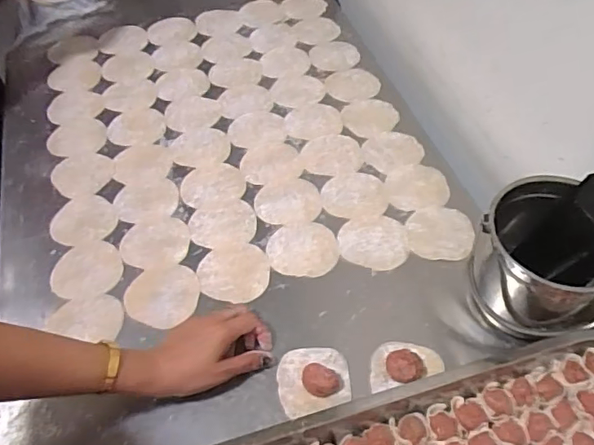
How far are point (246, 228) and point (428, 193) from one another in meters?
0.247

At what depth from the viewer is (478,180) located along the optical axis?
701 millimetres

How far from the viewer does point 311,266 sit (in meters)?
0.643

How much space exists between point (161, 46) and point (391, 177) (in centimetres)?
48.7

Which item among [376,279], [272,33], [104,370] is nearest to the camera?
[104,370]

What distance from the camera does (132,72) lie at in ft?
2.948

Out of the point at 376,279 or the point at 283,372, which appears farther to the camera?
the point at 376,279

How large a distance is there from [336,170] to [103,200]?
323 millimetres

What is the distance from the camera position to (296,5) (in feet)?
3.291

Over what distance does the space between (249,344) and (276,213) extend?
0.636 ft

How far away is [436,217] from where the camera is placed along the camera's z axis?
68.4 centimetres

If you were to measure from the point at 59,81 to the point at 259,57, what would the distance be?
33.7cm

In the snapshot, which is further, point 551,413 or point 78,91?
point 78,91

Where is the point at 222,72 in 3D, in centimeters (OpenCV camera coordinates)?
(-12.5, -25.3, 89.7)

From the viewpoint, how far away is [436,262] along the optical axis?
64.2 centimetres

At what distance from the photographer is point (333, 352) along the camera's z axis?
0.577 m

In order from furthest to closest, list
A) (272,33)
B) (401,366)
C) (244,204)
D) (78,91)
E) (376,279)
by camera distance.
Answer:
(272,33) > (78,91) > (244,204) > (376,279) > (401,366)

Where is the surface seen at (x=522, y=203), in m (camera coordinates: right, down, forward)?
(0.249, -0.021, 0.589)

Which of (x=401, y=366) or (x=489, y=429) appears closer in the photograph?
(x=489, y=429)

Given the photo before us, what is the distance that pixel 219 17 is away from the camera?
99.6 cm

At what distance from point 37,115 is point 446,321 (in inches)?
26.80

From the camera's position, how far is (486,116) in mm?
708

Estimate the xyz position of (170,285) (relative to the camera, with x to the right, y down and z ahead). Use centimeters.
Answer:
(-15.0, 7.5, 63.4)
